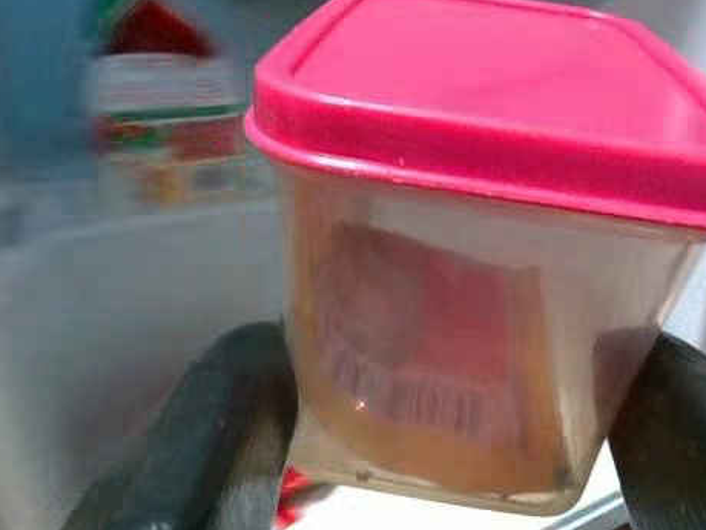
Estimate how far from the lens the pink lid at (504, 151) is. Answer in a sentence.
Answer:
It's 63 millimeters away.
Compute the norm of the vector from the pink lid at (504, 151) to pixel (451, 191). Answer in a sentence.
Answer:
My estimate is 7 millimeters.
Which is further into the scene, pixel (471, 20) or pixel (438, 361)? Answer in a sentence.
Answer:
Pixel (471, 20) sits farther back.
